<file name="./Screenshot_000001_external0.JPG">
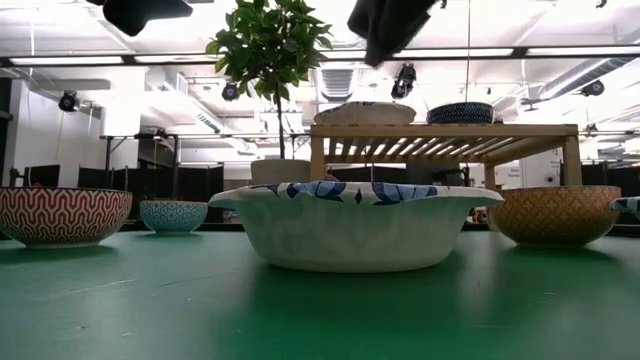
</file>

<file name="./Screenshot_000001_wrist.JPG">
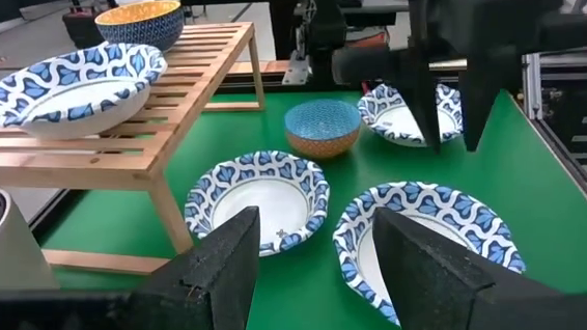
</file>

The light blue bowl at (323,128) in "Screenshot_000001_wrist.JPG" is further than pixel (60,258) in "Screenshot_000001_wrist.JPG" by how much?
13.8 centimeters
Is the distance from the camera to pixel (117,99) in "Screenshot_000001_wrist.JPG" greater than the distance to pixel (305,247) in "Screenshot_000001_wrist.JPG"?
no
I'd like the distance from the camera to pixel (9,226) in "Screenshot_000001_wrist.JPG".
29.5 centimeters
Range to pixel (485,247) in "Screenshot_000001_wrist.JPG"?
35.7 centimeters
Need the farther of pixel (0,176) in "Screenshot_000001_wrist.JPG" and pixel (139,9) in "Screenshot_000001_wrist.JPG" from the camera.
pixel (139,9) in "Screenshot_000001_wrist.JPG"
